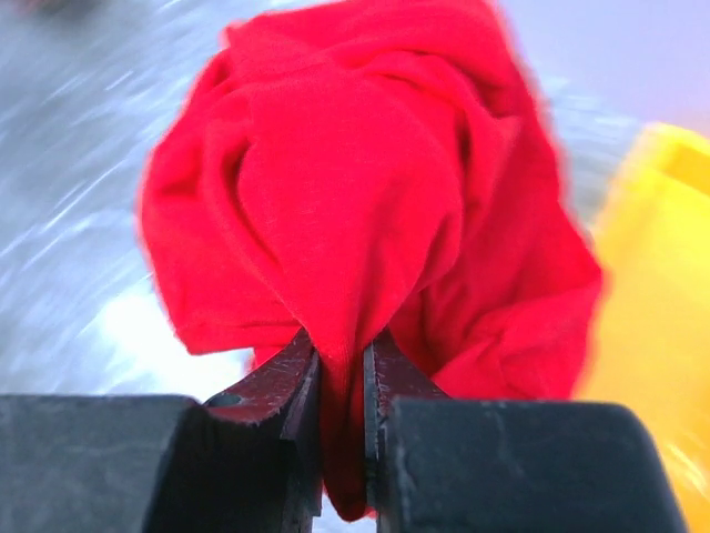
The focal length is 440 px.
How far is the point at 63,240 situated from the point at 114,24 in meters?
0.271

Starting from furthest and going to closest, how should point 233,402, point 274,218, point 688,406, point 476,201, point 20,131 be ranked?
point 20,131, point 688,406, point 476,201, point 274,218, point 233,402

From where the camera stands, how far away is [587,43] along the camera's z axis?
464mm

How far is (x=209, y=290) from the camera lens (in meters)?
0.140

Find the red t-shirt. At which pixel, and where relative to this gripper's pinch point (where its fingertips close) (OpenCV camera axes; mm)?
[355, 211], offset (3, -32, -37)

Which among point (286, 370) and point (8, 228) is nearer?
point (286, 370)

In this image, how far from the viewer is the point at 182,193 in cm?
13.8

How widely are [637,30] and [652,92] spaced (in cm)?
8.3

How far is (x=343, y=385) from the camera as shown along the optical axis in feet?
0.349

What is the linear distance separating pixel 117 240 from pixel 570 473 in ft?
1.828

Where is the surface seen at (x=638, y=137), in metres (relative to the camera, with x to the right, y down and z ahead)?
(0.322, -0.149, 0.507)

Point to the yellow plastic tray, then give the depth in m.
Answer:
(655, 289), 0.484 m

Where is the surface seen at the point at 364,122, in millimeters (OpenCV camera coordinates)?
(0, -39, 119)

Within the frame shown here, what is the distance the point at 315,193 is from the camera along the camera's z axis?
0.374ft

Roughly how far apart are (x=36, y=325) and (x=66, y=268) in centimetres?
7.2

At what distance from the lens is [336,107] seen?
121mm

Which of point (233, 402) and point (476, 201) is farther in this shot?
point (476, 201)

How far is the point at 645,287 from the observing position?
19.09 inches

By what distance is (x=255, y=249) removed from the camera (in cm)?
11.7
